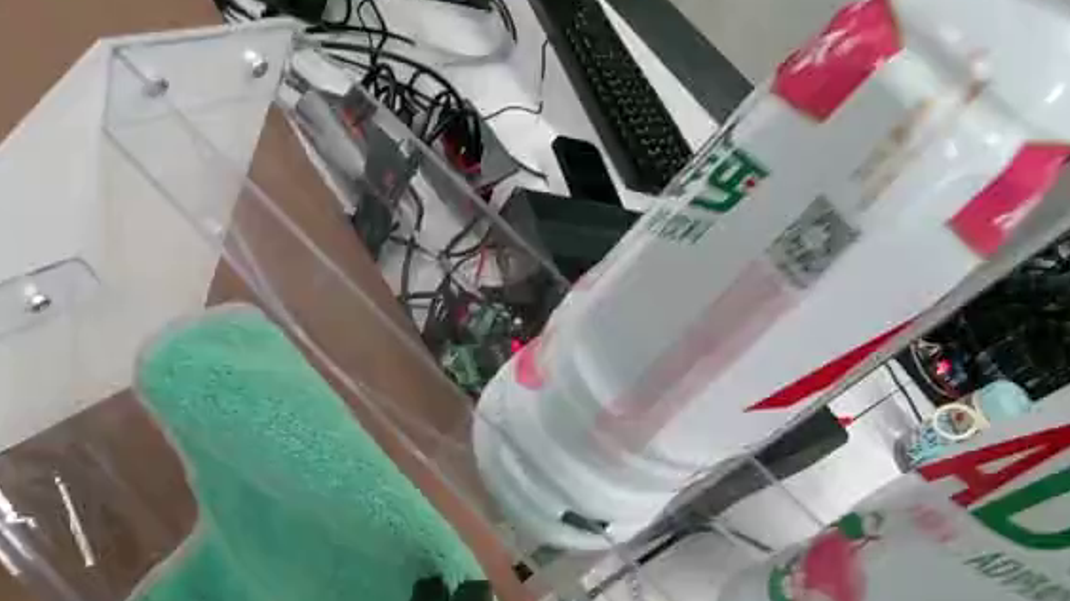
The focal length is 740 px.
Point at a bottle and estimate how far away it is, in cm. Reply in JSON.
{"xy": [869, 179], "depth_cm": 13.2}
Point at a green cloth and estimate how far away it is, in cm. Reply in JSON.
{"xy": [312, 542], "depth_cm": 16.0}
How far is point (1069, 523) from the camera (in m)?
0.148
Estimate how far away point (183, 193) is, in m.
0.234
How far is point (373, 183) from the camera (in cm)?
57.3
